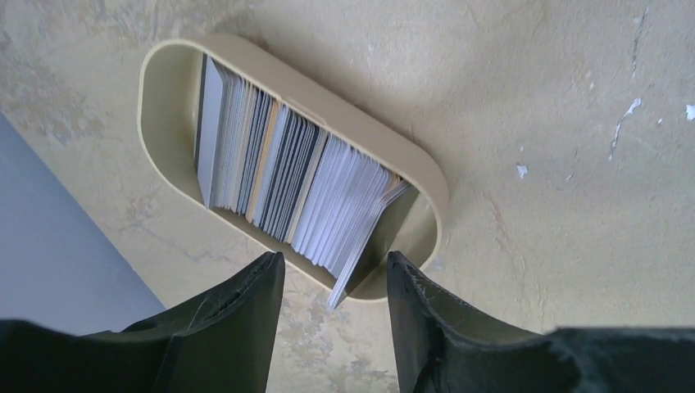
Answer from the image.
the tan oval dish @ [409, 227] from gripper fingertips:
8 centimetres
